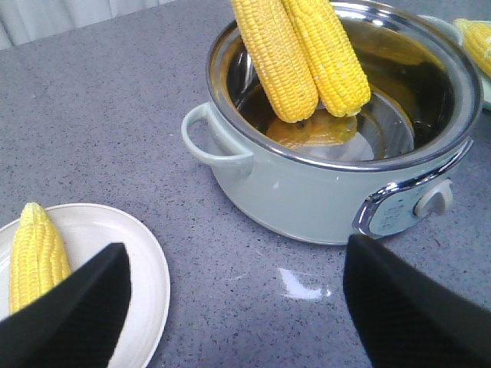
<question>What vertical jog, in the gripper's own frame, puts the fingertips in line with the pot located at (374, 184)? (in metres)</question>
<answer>The TCP, moving up or down in the gripper frame to center on the pot located at (374, 184), needs to go 0.045 metres down.</answer>
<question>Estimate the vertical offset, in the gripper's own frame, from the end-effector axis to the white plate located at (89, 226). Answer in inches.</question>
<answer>It's 4.9 inches down.</answer>
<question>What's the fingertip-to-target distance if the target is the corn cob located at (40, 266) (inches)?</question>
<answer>10.3 inches away.</answer>
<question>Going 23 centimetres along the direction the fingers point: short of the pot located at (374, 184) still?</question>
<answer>no</answer>
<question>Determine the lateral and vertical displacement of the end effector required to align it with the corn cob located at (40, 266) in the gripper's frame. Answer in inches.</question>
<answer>Move the gripper 6.4 inches left and 4.8 inches down.</answer>
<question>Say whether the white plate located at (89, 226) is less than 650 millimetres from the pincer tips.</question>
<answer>yes</answer>
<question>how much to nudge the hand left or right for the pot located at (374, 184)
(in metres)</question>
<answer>Best guess: 0.104 metres right.</answer>
